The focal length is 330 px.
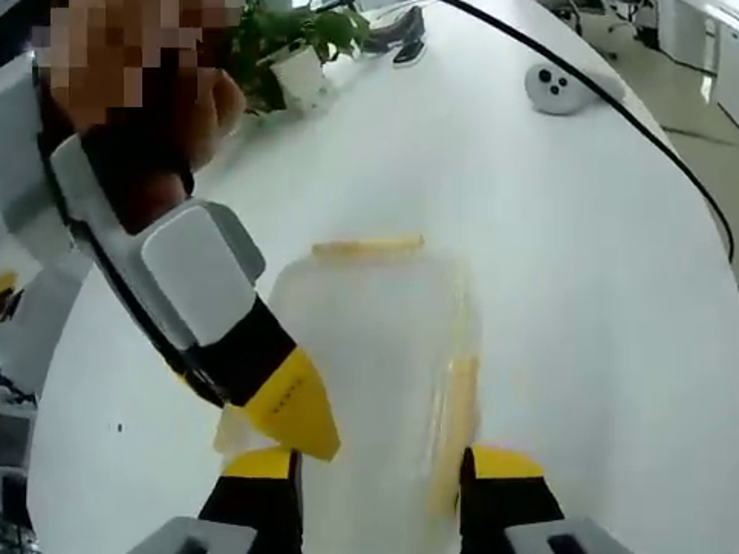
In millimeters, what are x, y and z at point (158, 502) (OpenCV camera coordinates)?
(-211, 210, 204)

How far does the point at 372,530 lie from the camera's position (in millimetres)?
148

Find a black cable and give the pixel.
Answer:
(643, 129)

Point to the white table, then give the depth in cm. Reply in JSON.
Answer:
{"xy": [583, 265], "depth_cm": 19.2}

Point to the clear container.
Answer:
(371, 417)

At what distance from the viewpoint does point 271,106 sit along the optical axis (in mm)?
480

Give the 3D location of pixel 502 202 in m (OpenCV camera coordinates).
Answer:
(0.109, -0.063, 0.249)

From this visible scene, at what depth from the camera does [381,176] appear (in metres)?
0.32

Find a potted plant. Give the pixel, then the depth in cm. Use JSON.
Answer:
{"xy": [292, 43], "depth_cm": 41.1}

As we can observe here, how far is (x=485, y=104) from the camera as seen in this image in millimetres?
343

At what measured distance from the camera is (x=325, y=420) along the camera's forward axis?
96mm

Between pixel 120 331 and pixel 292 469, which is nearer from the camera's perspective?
pixel 292 469

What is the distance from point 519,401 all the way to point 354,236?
0.630ft

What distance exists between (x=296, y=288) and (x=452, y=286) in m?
0.13

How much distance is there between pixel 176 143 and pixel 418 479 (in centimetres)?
19.3

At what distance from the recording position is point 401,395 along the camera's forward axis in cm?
19.2

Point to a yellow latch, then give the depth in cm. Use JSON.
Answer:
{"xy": [367, 248], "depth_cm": 27.1}

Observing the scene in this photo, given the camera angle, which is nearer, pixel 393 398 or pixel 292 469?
pixel 292 469

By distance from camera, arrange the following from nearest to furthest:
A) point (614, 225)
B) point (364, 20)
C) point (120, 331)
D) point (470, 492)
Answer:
point (470, 492), point (614, 225), point (120, 331), point (364, 20)

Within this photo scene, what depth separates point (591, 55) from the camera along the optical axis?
358 millimetres

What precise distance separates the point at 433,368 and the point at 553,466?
3.80 inches

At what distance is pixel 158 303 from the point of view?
6.0 cm
